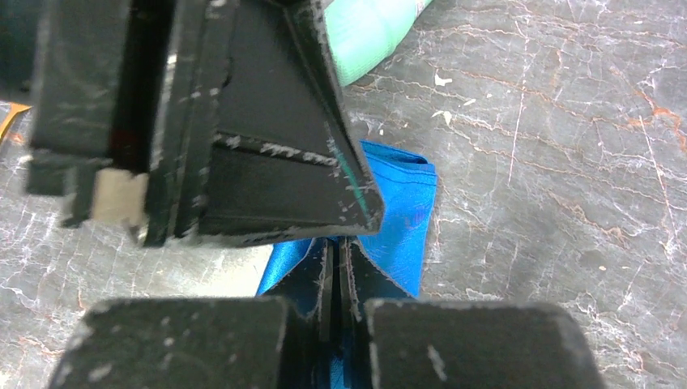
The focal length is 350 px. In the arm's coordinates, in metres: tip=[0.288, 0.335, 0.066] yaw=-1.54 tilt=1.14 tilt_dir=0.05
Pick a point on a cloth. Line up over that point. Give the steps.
Cloth: at (402, 169)
Where the gripper would land: (337, 235)
Offset right in the picture ≈ 0.033 m
Offset up in the picture ≈ 0.041 m
Picture right, in the arm's axes = (cos(yaw), sin(yaw)) = (cos(-1.54), sin(-1.54)) = (0.031, -1.000)
Picture up, in the arm's axes = (-sin(yaw), cos(yaw)) = (1.000, 0.031)
Move = offset right × picture right + offset up × picture up = 0.033 × (0.031, -1.000) + 0.041 × (1.000, 0.031) = (0.042, -0.032) m
Goal = tip + move = (0.288, 0.335) + (0.042, -0.032) = (0.330, 0.303) m
Length of the move = √(0.042² + (-0.032)²) = 0.053 m
Lined up before moving (within 0.02 m)? 0.053 ≥ 0.02, so no
